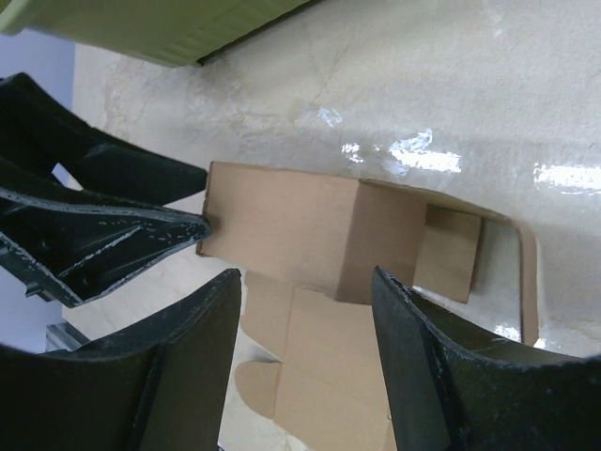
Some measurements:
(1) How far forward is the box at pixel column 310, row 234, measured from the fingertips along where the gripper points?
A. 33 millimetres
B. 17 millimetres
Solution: A
